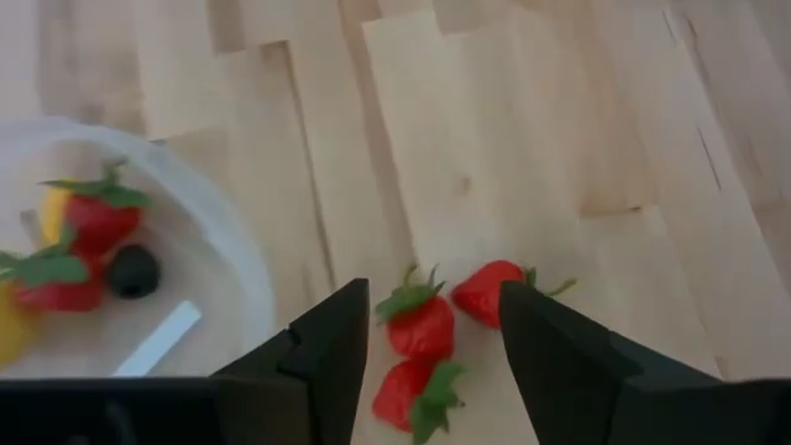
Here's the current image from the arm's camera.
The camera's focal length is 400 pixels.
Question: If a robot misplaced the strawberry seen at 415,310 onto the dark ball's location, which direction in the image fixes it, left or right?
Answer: right

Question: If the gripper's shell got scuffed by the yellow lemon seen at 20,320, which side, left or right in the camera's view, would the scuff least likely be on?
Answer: right

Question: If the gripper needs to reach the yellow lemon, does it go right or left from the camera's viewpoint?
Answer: left

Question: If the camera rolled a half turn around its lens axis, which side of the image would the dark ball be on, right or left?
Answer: right

